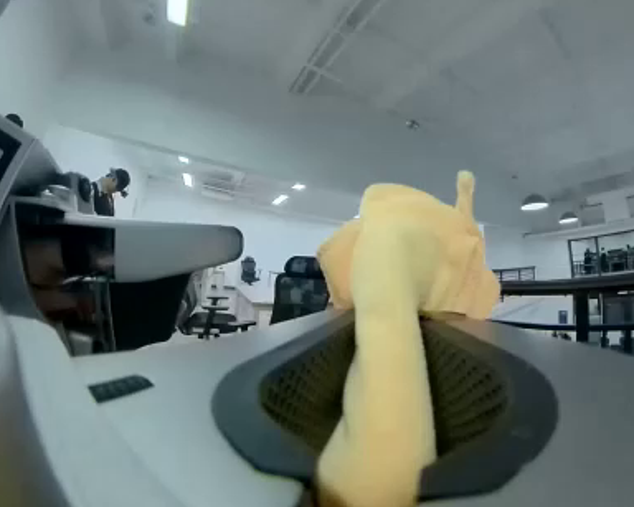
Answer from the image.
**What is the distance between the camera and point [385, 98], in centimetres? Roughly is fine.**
roughly 305 centimetres

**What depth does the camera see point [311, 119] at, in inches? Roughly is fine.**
roughly 126 inches

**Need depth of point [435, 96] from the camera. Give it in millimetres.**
roughly 2772 millimetres

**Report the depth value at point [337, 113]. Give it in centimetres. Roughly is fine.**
roughly 329 centimetres

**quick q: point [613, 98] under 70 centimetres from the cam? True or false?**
false

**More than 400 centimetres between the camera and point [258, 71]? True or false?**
false

